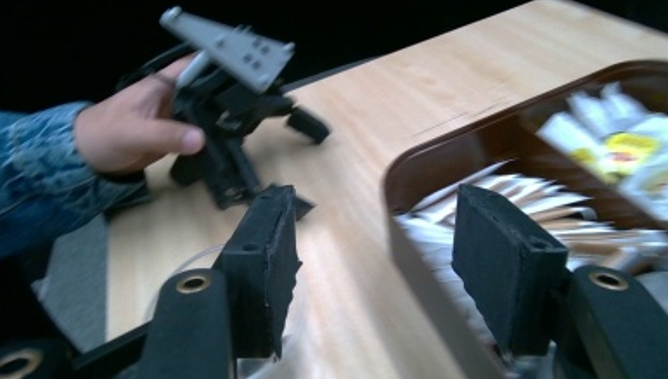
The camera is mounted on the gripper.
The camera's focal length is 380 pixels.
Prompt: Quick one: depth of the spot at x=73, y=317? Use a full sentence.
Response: Relative to the camera, the spot at x=73, y=317 sits at a depth of 1.198m.

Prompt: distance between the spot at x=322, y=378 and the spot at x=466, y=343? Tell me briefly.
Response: Straight-line distance, the spot at x=322, y=378 to the spot at x=466, y=343: 0.089m.

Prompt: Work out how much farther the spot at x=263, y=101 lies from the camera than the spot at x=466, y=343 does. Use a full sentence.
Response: Measured from the camera, the spot at x=263, y=101 sits behind the spot at x=466, y=343 by 0.142m.

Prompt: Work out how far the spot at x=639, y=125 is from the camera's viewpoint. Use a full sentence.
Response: From the lens, the spot at x=639, y=125 is about 0.255m away.

